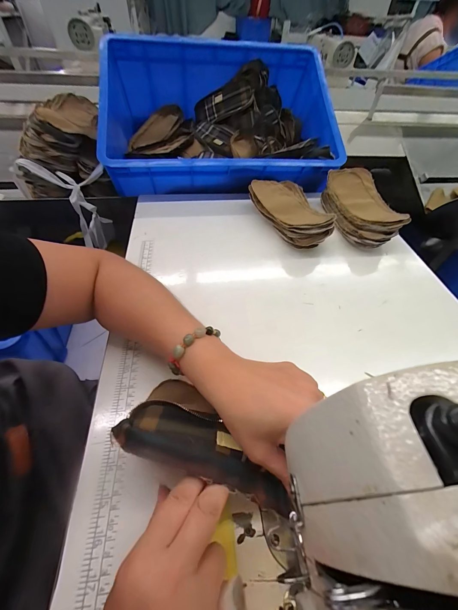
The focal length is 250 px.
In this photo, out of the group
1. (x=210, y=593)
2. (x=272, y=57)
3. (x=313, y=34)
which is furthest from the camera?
(x=313, y=34)

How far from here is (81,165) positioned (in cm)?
53.7

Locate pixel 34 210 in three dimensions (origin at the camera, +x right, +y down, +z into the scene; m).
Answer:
(-0.425, -0.206, 0.548)

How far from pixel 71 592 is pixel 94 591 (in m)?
0.02

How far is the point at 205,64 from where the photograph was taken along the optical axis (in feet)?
2.06

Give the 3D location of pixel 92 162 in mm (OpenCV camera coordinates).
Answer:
(-297, -310, 547)

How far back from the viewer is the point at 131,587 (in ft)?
0.47

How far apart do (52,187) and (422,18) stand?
2.22 meters

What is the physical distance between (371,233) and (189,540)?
493mm

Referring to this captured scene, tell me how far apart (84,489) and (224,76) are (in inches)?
36.11

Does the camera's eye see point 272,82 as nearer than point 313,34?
Yes

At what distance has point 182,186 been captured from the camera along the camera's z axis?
573 mm

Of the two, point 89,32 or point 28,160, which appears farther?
point 89,32

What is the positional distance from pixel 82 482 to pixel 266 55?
935 millimetres

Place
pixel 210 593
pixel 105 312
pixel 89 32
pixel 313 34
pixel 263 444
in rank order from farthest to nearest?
pixel 313 34 → pixel 89 32 → pixel 105 312 → pixel 263 444 → pixel 210 593

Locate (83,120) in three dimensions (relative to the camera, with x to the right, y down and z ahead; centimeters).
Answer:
(-34.4, -43.7, 59.4)

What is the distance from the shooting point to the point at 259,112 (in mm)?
677

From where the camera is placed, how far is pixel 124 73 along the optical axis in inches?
25.05

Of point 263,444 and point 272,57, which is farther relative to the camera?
point 272,57

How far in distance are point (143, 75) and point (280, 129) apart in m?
0.37

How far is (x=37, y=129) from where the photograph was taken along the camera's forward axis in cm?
49.2

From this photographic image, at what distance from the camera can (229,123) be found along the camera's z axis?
0.69m

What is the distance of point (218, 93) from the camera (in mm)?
668
